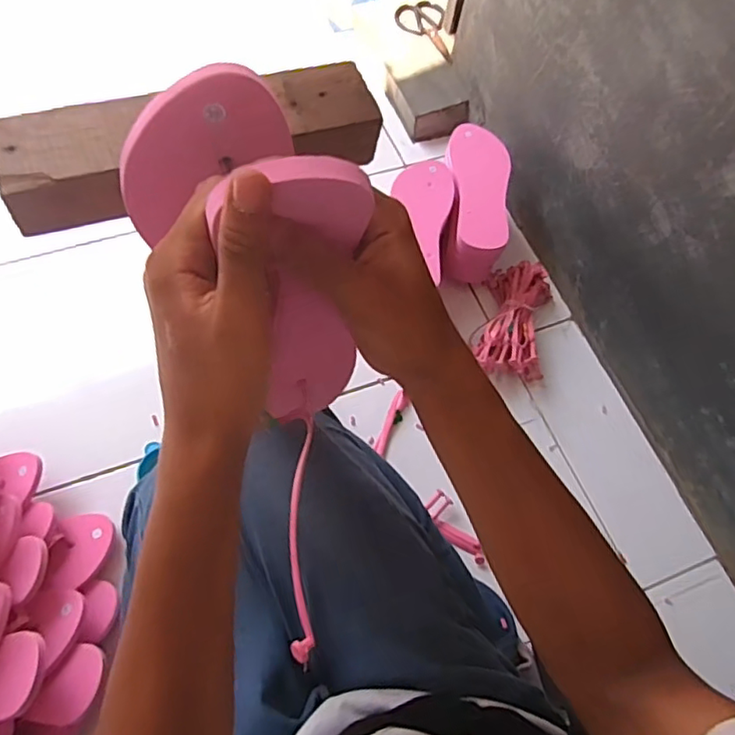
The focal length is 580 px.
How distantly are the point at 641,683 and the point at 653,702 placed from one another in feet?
0.050

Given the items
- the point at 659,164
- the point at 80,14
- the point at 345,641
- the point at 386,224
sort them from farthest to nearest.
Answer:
the point at 80,14 → the point at 659,164 → the point at 345,641 → the point at 386,224

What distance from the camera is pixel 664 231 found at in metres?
0.734

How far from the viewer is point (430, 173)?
2.897 feet

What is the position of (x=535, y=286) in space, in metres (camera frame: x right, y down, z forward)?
(0.270, -0.131, 0.935)

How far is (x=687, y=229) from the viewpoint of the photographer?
0.702 m

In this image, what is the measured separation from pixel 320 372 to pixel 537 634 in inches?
8.65

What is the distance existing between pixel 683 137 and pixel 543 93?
0.886 ft

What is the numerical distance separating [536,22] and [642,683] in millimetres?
845

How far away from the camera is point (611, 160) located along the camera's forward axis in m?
0.783

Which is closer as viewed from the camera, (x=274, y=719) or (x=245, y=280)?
(x=245, y=280)

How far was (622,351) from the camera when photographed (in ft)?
2.857

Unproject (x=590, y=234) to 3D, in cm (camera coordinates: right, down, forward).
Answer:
(33.3, -20.0, 86.7)

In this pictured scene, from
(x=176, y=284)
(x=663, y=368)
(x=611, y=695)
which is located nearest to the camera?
(x=176, y=284)

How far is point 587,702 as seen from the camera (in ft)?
1.194

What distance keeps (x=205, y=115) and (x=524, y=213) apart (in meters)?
0.813

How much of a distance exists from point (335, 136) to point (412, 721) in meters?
0.411

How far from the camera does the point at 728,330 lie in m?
0.691

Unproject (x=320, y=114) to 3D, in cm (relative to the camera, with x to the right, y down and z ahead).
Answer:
(-2.8, -14.9, 33.6)

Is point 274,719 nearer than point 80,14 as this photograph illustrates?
Yes

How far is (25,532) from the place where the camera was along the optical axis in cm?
66.5

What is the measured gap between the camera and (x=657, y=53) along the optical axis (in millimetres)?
663

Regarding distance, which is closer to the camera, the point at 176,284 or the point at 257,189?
the point at 257,189
